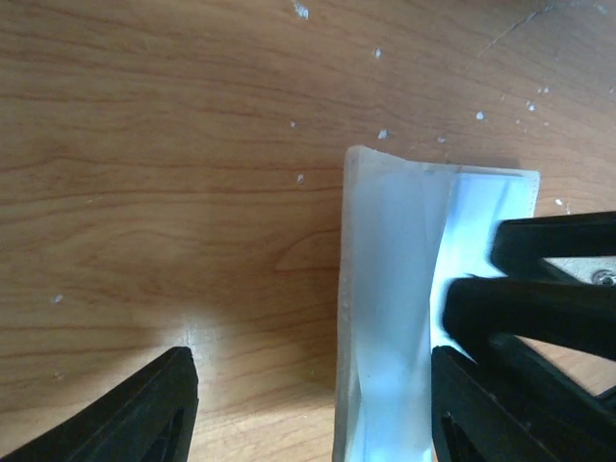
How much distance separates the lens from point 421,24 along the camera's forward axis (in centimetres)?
13.8

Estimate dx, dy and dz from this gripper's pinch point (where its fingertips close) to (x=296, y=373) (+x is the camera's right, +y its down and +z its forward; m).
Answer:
(-0.004, 0.016, 0.039)

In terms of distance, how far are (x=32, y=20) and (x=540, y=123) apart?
21.0 cm

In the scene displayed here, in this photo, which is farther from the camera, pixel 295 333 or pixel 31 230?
pixel 295 333

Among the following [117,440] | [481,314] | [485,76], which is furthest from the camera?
[485,76]

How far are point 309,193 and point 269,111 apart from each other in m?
0.029

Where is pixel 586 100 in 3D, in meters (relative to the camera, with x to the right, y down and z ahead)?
(0.159, -0.074, 0.211)

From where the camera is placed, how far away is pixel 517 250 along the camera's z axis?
4.37 inches

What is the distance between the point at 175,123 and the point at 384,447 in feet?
0.335

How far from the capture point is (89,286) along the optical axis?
0.311ft

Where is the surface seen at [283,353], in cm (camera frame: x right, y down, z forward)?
(-0.7, 4.2, 12.9)

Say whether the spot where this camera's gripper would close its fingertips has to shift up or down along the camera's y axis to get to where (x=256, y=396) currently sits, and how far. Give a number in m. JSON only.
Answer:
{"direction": "down", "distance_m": 0.020}

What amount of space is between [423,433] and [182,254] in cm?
8.0

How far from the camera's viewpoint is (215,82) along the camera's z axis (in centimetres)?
10.3

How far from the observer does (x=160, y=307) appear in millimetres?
105

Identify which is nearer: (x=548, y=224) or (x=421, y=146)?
(x=548, y=224)

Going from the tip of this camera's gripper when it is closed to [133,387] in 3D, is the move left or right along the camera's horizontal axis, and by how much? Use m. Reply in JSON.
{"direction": "left", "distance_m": 0.034}

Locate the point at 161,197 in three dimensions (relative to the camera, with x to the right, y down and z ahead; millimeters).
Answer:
(-38, -9, 100)

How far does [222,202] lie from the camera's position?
0.359ft

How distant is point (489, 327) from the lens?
0.082 meters

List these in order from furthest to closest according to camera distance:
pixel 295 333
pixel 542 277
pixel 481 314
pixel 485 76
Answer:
pixel 485 76 > pixel 295 333 > pixel 542 277 > pixel 481 314

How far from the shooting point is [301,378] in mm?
136

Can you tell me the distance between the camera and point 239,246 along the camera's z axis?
4.51 inches

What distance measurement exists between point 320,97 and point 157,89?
5.0cm

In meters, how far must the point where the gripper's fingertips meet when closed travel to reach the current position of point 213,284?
0.038

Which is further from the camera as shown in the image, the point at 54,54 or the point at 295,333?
the point at 295,333

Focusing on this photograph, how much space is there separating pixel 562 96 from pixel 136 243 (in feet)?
0.718
